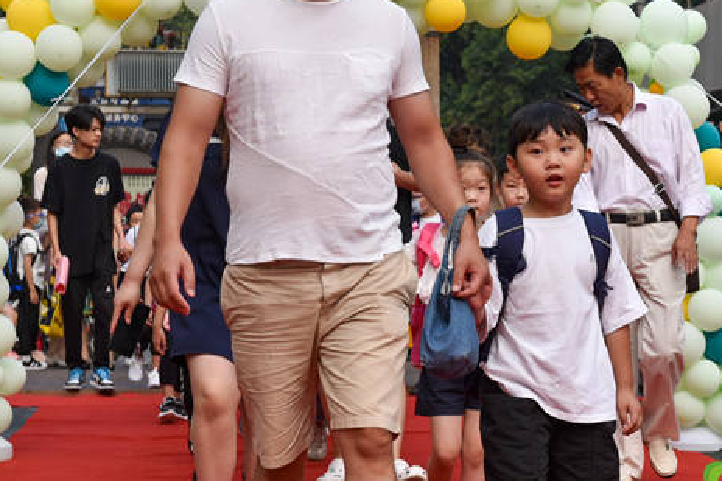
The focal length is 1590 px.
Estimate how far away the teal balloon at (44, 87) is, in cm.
864.1
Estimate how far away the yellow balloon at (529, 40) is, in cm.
927.3
